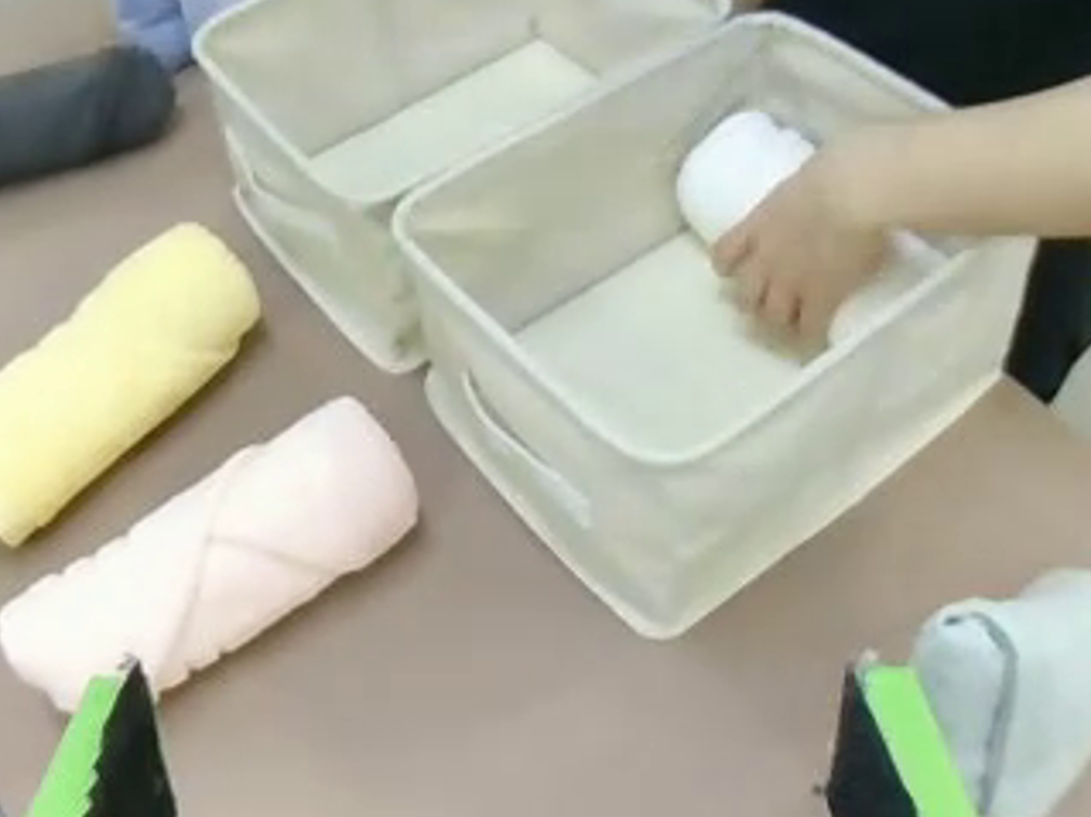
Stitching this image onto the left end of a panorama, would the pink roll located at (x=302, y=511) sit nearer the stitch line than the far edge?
no

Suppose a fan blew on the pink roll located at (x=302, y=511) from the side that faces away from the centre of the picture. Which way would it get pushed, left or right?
right

